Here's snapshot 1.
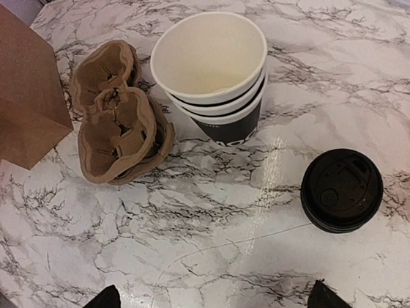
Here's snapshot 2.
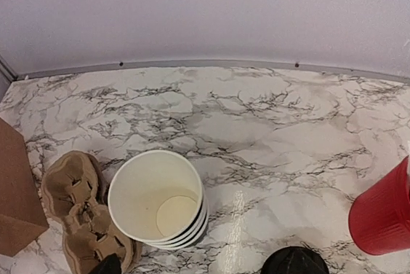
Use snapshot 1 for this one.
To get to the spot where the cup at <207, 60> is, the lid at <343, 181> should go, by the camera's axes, 0.136m to the left, 0.103m up and 0.034m back.
